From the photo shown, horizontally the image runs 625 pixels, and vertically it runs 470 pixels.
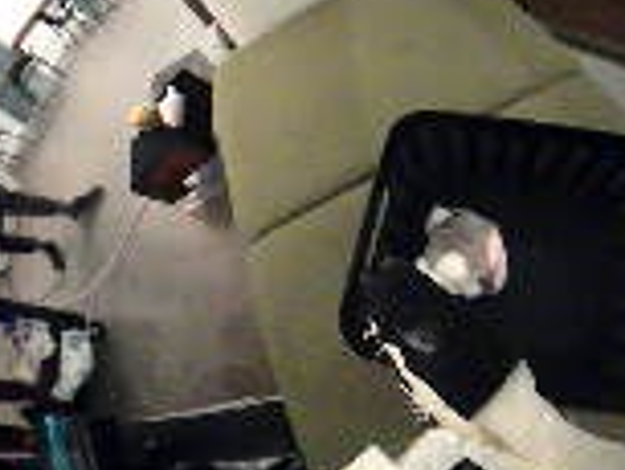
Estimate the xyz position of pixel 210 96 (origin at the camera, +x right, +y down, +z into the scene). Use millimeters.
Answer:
(-435, -566, 1172)

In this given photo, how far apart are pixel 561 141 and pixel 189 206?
53.41 inches

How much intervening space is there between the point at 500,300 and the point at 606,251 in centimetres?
17.7

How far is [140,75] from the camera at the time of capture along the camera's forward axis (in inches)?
82.64

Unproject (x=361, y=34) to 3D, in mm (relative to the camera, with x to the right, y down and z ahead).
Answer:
(110, -465, 619)

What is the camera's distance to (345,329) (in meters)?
0.325

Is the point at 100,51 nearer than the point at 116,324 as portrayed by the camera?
No

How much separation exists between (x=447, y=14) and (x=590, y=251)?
1.877 ft

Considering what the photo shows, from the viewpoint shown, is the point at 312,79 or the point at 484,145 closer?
the point at 484,145

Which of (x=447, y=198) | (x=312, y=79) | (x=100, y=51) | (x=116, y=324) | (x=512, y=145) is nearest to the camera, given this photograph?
(x=512, y=145)

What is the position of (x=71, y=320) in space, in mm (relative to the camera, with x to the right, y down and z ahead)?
(-1094, 424, 1188)

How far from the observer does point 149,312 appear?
127.8cm

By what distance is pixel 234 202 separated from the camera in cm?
63.6

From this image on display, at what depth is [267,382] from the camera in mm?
986

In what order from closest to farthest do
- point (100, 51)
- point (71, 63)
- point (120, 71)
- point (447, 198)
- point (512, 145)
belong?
1. point (512, 145)
2. point (447, 198)
3. point (120, 71)
4. point (100, 51)
5. point (71, 63)

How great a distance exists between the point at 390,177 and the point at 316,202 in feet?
0.619

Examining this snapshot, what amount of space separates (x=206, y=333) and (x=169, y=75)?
1.332 m

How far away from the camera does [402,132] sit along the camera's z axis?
1.244 feet

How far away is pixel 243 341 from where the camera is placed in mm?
1061

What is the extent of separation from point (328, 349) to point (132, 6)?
15.987 feet

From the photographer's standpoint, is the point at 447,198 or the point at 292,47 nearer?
the point at 447,198

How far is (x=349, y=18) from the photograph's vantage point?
2.138ft

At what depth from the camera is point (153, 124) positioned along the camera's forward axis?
1209 millimetres
